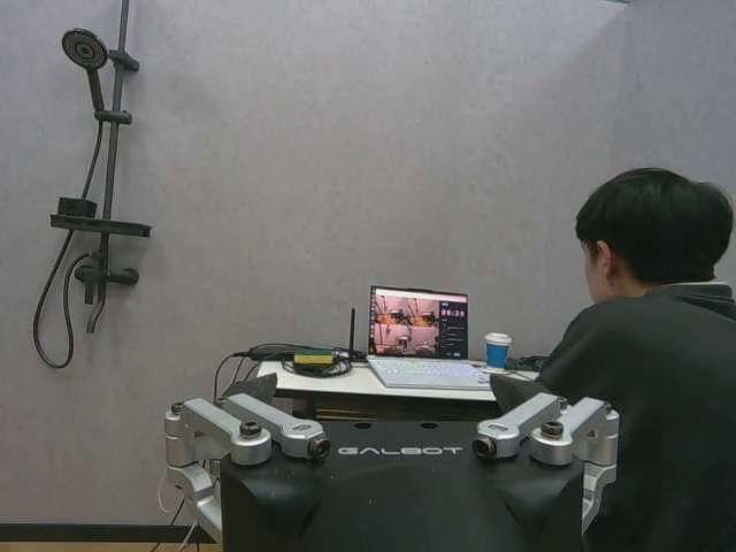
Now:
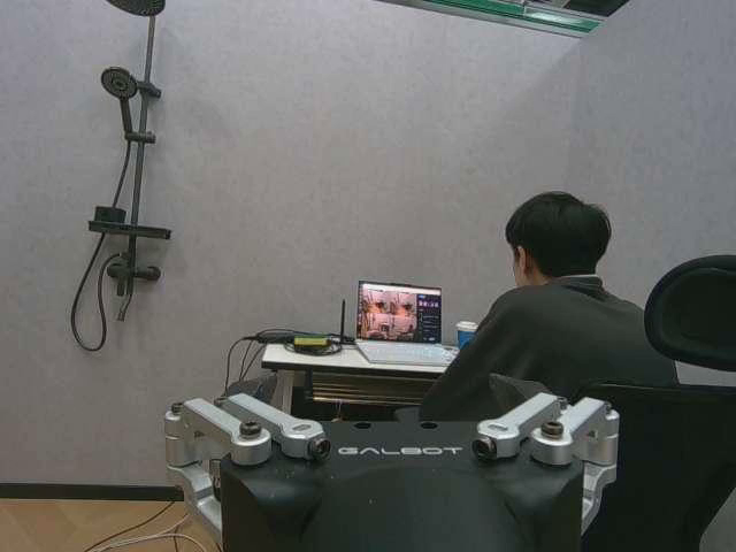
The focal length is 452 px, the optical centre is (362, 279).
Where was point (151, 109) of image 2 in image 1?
[127, 85]
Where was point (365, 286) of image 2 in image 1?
[378, 292]
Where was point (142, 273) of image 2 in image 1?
[116, 276]
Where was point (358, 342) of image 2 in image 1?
[370, 358]
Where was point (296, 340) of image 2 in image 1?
[296, 358]
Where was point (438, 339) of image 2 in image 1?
[464, 355]
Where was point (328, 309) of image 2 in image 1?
[335, 319]
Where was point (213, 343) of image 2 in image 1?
[200, 358]
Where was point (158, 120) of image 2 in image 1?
[135, 97]
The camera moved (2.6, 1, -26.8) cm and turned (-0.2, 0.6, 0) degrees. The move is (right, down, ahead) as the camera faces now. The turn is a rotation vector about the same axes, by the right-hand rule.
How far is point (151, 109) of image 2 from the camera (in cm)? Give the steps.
In image 1: (127, 85)
Lens distortion: small
Corrected for the turn = (127, 85) rotated by (0.2, -0.6, 0) degrees = (121, 82)
Parallax in x = 121 − 151 = -30 px
Pixels from centre = 121 − 362 = -241 px
Depth = (focal length × move right − pixels from centre × move ahead) / parallax = (452 × 2.6 − (-241) × (-26.8)) / (-30) = (1175.2 − 6458.8) / (-30) = -5283.6 / (-30) = 176.1 cm
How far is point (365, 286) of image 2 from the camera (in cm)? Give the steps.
In image 1: (378, 292)
Lens distortion: small
Corrected for the turn = (378, 292) rotated by (0.2, -0.6, 0) degrees = (373, 290)
Parallax in x = 373 − 365 = 8 px, too small to triangulate
Depth ≈ 171.2 cm
